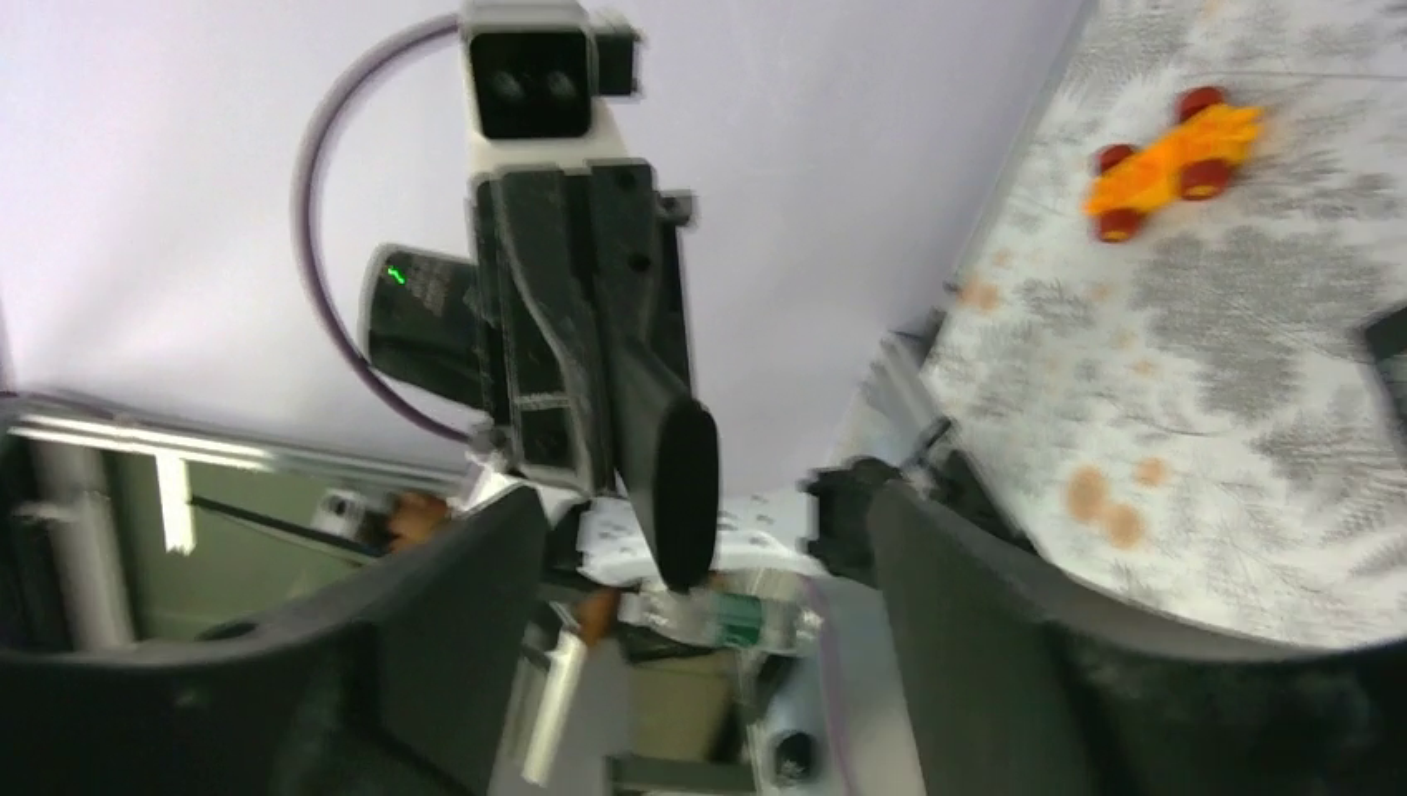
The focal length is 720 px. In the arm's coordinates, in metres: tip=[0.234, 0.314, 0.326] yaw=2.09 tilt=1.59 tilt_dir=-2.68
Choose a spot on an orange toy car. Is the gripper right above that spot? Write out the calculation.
Orange toy car: pixel (1185, 166)
Spot straight below the gripper: (706, 494)
Gap right in the picture ≈ -0.003 m
Gap up in the picture ≈ 0.294 m
Picture right, in the arm's axes = (cos(yaw), sin(yaw)) = (cos(2.09), sin(2.09)) = (-0.496, 0.868)
Picture up, in the arm's axes = (-sin(yaw), cos(yaw)) = (-0.868, -0.496)
Move = gap right × picture right + gap up × picture up = -0.003 × (-0.496, 0.868) + 0.294 × (-0.868, -0.496) = (-0.254, -0.148) m
New position = tip + move = (0.234, 0.314) + (-0.254, -0.148) = (-0.020, 0.166) m
Length of the move = √((-0.254)² + (-0.148)²) = 0.294 m
Lined up (within 0.02 m)? 0.294 ≥ 0.02, so no
